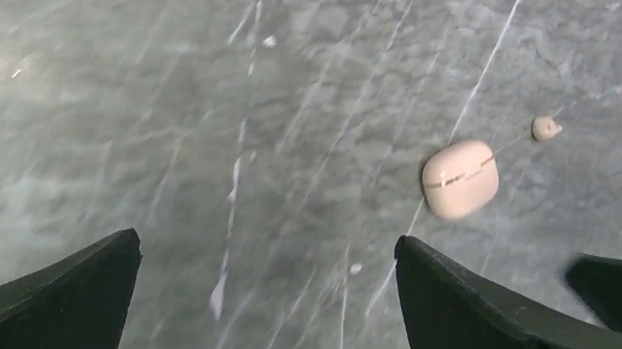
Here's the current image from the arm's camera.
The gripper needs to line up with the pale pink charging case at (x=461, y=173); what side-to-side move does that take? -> 4.4 in to the right
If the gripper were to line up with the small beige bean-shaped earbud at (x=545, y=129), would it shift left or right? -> right
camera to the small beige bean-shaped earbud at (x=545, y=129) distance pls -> 13.3 in
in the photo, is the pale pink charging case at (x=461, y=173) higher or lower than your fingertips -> higher
